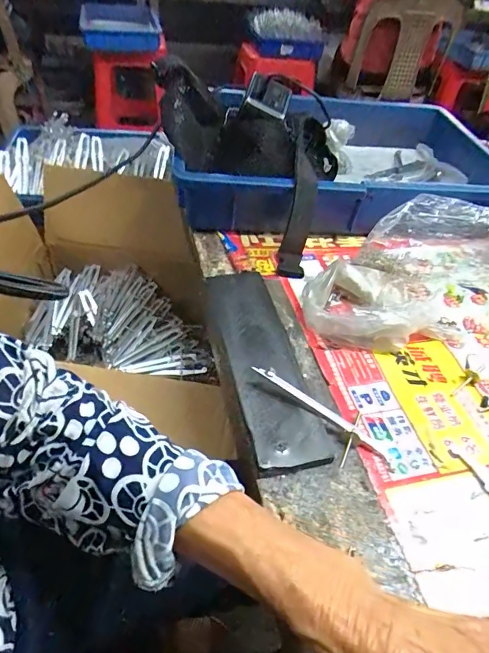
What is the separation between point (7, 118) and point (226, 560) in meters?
2.481

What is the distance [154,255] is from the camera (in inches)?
32.03

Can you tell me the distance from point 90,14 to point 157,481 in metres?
2.828

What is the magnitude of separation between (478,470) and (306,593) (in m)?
0.197

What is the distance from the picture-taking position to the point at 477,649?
18.7 cm

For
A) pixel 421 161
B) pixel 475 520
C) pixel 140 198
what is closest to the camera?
pixel 475 520

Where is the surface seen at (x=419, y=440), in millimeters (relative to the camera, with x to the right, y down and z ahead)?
(139, 90, 343)

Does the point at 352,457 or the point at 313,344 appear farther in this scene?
the point at 313,344

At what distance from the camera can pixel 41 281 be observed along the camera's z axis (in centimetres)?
80.3

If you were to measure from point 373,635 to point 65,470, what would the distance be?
17.1 cm

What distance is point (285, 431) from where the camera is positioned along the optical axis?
32.4cm

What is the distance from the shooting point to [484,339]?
436mm

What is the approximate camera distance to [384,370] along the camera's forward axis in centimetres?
39.1

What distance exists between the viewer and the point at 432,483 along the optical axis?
316mm

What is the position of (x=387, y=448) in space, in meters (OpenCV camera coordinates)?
(0.111, 0.095, 0.334)

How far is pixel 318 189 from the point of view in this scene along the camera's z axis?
48.2 centimetres

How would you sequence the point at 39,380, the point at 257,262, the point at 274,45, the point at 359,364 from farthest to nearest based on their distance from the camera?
1. the point at 274,45
2. the point at 257,262
3. the point at 359,364
4. the point at 39,380

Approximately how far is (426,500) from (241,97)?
584mm

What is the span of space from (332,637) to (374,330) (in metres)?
0.251

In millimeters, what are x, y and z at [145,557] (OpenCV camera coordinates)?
(-52, 120, 225)

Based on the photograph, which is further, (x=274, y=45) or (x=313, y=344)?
(x=274, y=45)

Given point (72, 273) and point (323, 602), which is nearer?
point (323, 602)

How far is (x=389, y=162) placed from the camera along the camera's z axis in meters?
0.708
